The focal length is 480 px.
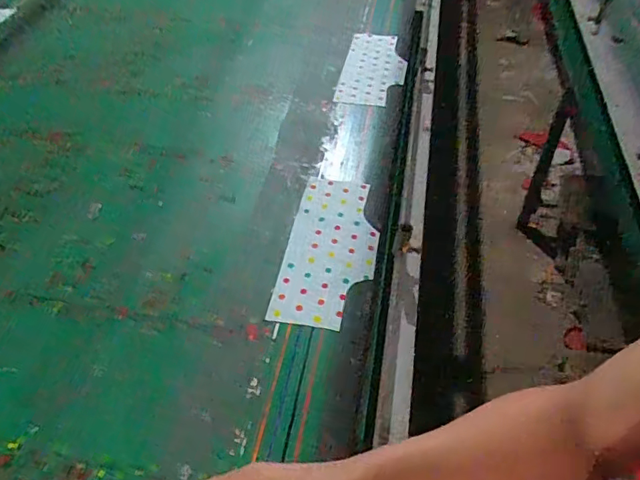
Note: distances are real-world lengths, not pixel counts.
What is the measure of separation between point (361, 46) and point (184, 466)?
878mm

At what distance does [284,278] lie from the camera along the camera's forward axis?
0.694 metres

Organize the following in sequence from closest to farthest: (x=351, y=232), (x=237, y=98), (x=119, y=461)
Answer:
1. (x=119, y=461)
2. (x=351, y=232)
3. (x=237, y=98)

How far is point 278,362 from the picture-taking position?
0.617 meters

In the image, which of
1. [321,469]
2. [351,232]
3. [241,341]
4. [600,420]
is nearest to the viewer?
[600,420]

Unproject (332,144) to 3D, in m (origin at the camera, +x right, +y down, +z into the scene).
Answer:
(0.022, -0.174, 0.872)

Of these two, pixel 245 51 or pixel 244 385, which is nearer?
pixel 244 385

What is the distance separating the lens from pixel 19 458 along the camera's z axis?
1.803 feet

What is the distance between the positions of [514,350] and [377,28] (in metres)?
1.032

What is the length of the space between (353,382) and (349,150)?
423 mm

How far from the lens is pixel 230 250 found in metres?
0.733

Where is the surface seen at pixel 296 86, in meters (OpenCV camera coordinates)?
(-0.052, -0.338, 1.058)

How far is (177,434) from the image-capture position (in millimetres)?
562

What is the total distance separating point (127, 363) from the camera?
2.022 feet

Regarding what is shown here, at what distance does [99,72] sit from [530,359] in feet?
4.297

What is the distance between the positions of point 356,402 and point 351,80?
0.653 meters

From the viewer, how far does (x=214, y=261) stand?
0.719 meters

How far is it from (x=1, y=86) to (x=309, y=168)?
1.022m

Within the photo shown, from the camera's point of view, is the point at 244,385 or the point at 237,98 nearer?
the point at 244,385

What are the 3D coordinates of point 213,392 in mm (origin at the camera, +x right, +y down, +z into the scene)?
(-131, 187, 592)

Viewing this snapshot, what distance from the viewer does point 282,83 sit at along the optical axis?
3.511 feet

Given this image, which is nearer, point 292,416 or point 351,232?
point 292,416

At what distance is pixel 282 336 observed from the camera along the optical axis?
2.099 feet
